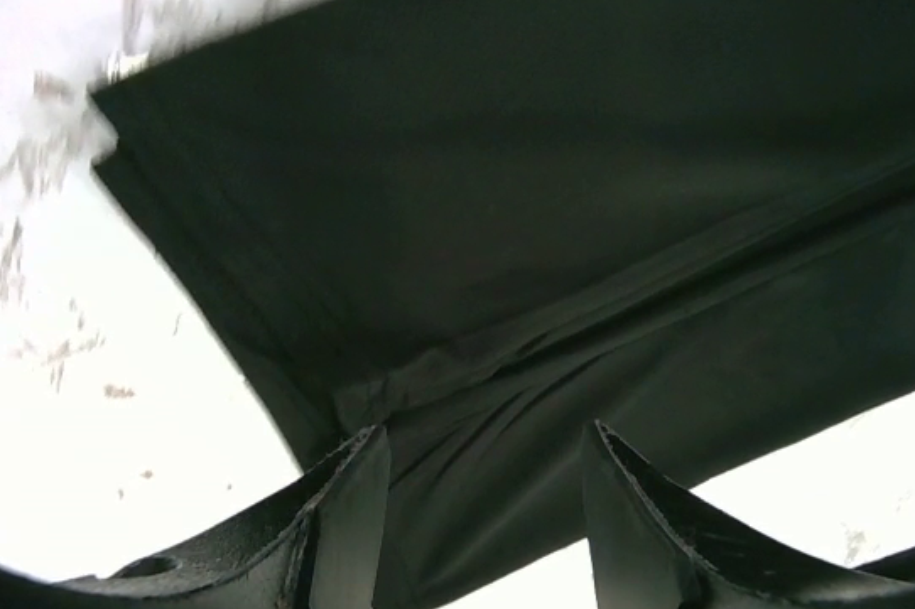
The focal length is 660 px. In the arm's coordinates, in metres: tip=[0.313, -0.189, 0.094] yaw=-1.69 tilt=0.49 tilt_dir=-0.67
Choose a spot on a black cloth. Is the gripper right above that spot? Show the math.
Black cloth: at (500, 198)
Going straight down, the gripper lands at: (420, 308)
Error right in the picture: about 0.027 m
Error up in the picture: about 0.034 m
Picture right, in the arm's axes = (cos(yaw), sin(yaw)) = (cos(-1.69), sin(-1.69)) = (-0.119, -0.993)
Picture up, in the arm's axes = (-sin(yaw), cos(yaw)) = (0.993, -0.119)
Move = error right * picture right + error up * picture up = 0.027 * (-0.119, -0.993) + 0.034 * (0.993, -0.119) = (0.031, -0.031) m
Goal = tip + move = (0.313, -0.189) + (0.031, -0.031) = (0.344, -0.220) m
Length of the move = sqrt(0.031^2 + (-0.031)^2) = 0.044 m
Lined up (within 0.02 m)? 0.044 >= 0.02, so no
